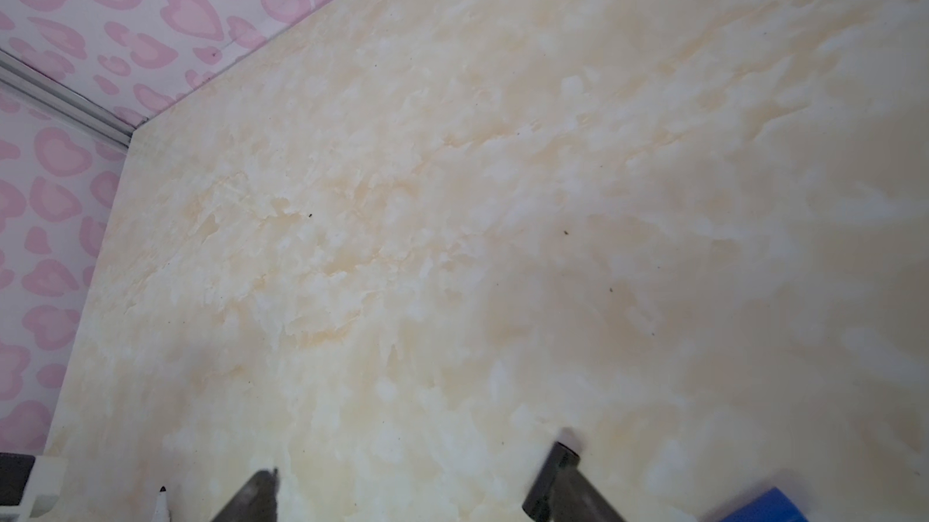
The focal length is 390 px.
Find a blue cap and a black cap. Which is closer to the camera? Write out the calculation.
Blue cap: pixel (768, 521), depth ≈ 14.5 cm
Black cap: pixel (534, 498), depth ≈ 18.6 cm
Comparison: 14.5 < 18.6
Closer to the camera: blue cap
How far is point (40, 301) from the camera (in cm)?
56.8
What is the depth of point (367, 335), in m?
0.277
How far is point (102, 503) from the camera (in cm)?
38.6
